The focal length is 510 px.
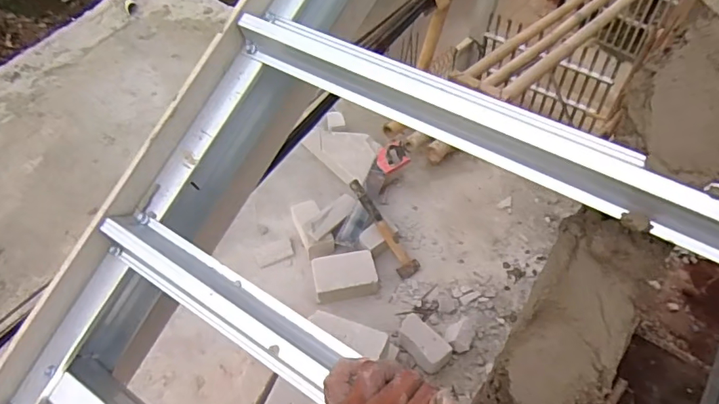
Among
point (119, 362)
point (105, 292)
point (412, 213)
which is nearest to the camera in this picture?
point (105, 292)

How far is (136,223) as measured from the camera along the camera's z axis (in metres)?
0.525

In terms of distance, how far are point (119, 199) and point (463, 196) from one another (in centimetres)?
162.4

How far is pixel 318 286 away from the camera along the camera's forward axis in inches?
62.94

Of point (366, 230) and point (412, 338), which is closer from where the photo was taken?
point (412, 338)

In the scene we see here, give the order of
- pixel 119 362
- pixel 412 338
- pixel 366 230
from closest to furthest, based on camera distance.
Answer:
pixel 119 362, pixel 412 338, pixel 366 230

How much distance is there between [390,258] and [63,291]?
1268mm

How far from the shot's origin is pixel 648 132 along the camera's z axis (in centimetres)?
39.8

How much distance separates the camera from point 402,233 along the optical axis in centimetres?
181.7

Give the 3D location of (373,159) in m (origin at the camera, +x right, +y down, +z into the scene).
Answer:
(0.054, -0.165, 1.961)

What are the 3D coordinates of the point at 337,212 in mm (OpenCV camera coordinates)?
(-77, 35, 1777)

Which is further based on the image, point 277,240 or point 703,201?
point 277,240

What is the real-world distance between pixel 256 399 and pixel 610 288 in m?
1.046

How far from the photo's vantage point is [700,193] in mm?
366

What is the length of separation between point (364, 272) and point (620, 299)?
124.0 cm

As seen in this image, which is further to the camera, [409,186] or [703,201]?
[409,186]

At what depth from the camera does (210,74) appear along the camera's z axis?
0.532 m

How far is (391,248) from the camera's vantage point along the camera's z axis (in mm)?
1708

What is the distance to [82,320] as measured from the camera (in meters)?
0.521

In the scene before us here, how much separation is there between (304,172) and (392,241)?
50.3cm

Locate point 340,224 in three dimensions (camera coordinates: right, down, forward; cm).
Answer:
(-6.7, 7.9, 177.0)

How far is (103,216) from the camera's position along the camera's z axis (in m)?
0.506

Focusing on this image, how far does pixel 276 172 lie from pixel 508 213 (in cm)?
90.5
